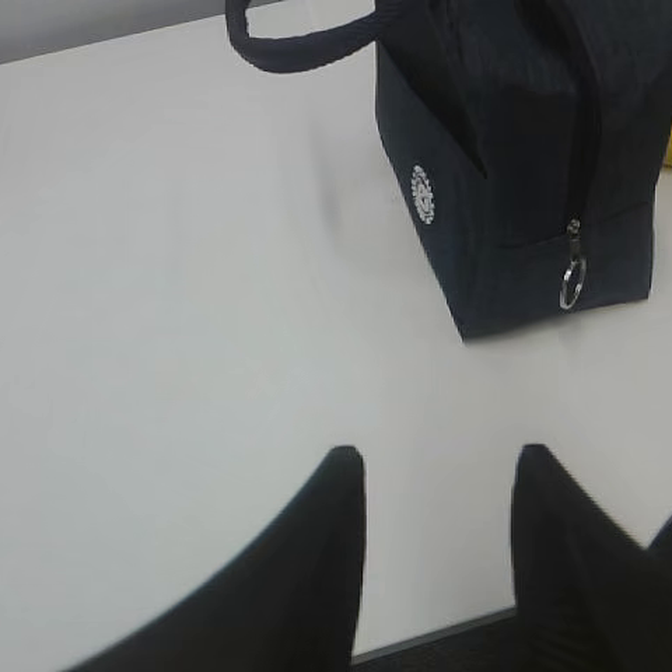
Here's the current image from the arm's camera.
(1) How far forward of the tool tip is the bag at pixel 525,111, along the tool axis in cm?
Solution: About 20.7 centimeters, forward only.
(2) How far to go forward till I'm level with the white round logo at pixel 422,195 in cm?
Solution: Looks like 30.7 centimeters.
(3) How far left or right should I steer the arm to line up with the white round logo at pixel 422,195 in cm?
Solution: Best guess: 0.5 centimeters to the left.
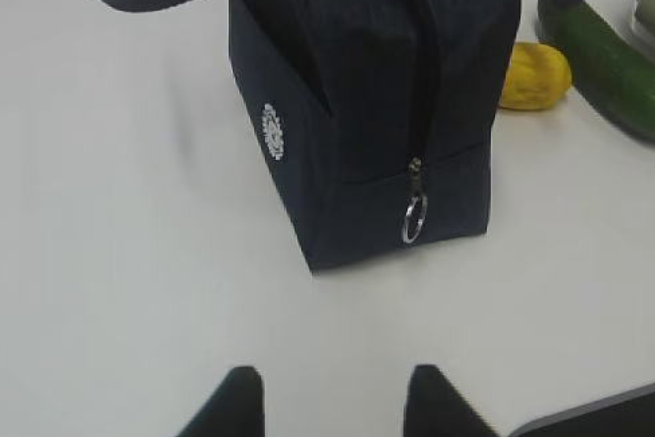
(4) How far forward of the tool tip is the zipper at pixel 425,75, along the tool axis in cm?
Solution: About 21.6 centimeters, forward only.
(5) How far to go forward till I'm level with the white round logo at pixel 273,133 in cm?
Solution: Looks like 30.0 centimeters.
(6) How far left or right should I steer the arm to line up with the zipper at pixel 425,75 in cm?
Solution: Best guess: 4.6 centimeters to the right.
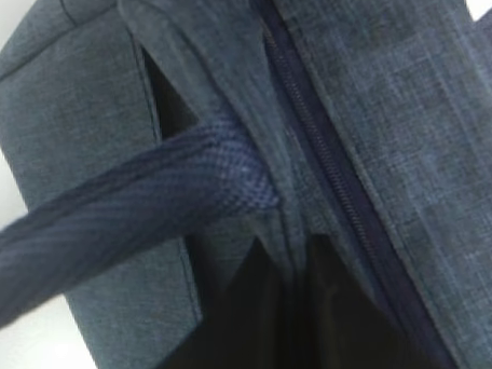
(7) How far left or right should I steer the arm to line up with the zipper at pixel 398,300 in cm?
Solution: Best guess: 2.3 centimeters to the right.
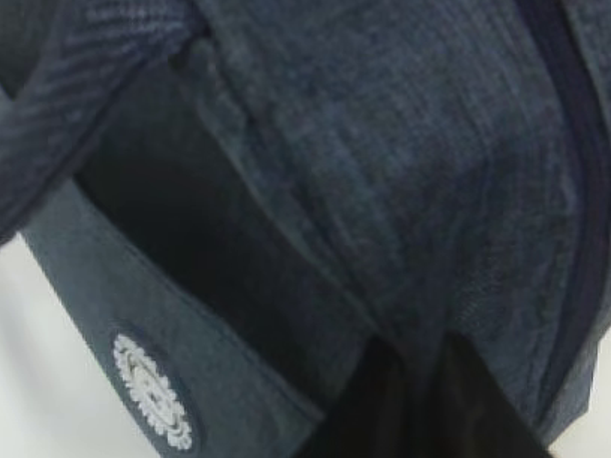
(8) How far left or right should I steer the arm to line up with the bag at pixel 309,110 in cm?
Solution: Best guess: 1.6 centimeters to the left.
